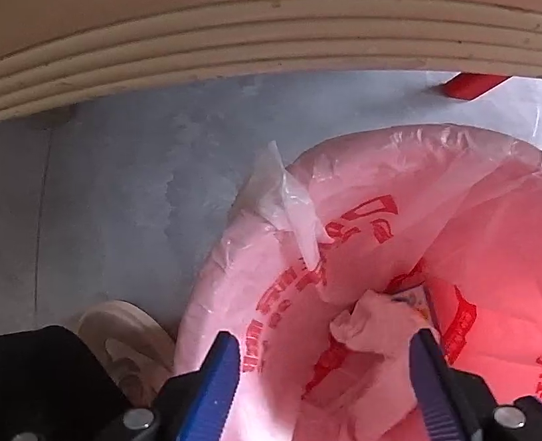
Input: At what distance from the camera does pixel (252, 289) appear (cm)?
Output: 21.4
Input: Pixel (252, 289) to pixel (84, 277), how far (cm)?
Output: 34.2
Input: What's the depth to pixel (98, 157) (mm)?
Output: 498
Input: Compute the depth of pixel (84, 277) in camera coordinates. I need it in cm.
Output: 47.0
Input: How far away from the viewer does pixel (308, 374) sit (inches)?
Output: 15.3
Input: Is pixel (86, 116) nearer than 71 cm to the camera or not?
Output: yes
